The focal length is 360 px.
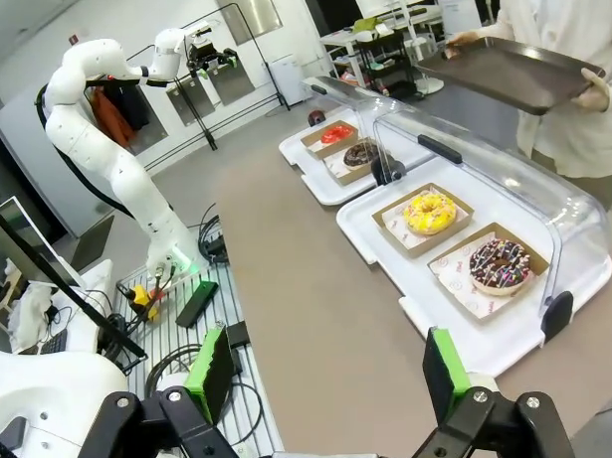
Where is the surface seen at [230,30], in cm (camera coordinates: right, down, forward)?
(-84.6, -222.2, 355.2)

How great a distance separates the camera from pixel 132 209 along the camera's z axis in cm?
95.6

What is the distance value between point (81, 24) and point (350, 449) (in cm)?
428.3

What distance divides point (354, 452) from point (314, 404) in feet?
0.309

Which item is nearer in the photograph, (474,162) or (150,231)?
(474,162)

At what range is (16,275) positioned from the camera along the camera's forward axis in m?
2.280

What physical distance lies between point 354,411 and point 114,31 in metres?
4.114

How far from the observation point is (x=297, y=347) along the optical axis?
0.549 m

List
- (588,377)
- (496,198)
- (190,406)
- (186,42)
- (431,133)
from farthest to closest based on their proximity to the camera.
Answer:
1. (186,42)
2. (496,198)
3. (431,133)
4. (588,377)
5. (190,406)

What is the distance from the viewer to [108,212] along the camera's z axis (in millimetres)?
3939

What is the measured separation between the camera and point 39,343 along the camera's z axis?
39.88 inches

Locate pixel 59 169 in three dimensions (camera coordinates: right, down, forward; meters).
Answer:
(-2.864, -0.711, 3.471)

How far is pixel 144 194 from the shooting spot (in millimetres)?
945

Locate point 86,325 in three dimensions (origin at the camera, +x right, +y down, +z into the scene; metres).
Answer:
(-0.717, 0.308, 0.995)

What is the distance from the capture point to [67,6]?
2.708 metres

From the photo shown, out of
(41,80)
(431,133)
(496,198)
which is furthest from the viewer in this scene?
(41,80)

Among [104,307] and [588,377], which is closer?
[588,377]

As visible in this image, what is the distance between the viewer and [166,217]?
1.023 meters

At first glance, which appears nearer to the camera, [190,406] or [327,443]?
[190,406]

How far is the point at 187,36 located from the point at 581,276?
1.150 metres

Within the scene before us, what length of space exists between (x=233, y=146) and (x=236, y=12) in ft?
5.118

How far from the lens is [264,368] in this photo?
0.540 m

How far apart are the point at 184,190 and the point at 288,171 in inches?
101.35
